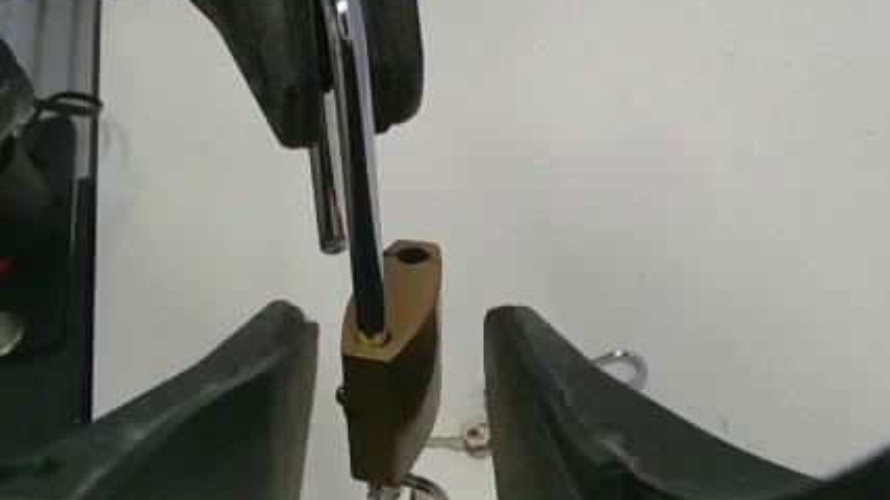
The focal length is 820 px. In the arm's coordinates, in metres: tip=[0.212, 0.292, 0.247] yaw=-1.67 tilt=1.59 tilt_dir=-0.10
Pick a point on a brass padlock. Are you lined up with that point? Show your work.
Brass padlock: pixel (390, 369)
Spot straight below the gripper: (397, 318)
Gap right in the image ≈ 0.002 m
Gap up in the image ≈ -0.025 m
Image right, in the arm's axes = (cos(yaw), sin(yaw)) = (cos(-1.67), sin(-1.67)) = (-0.099, -0.995)
Image up, in the arm's axes = (-sin(yaw), cos(yaw)) = (0.995, -0.099)
Move = gap right × image right + gap up × image up = 0.002 × (-0.099, -0.995) + (-0.025) × (0.995, -0.099) = (-0.025, 0.000) m
Target = tip + move = (0.212, 0.292) + (-0.025, 0.000) = (0.187, 0.292) m
Length of the move = √((-0.025)² + 0.000²) = 0.025 m
Lined up (within 0.02 m)? 0.025 ≥ 0.02, so no
